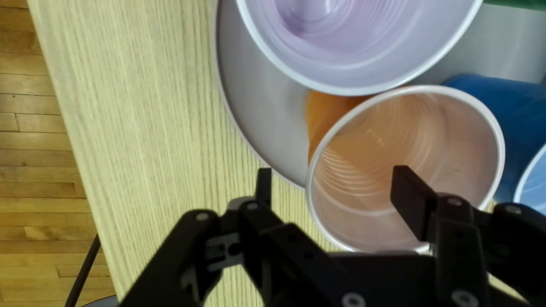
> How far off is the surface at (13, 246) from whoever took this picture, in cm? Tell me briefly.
Around 114cm.
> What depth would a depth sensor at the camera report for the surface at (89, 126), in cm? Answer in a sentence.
It's about 25cm away.
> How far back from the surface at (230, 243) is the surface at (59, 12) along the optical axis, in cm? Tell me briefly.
Approximately 10cm.
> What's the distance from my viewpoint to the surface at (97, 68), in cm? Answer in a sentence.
That's 23cm.
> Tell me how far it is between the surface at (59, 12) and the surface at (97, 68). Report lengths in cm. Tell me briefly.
Around 4cm.
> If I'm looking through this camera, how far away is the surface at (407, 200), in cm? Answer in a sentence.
It's about 15cm away.
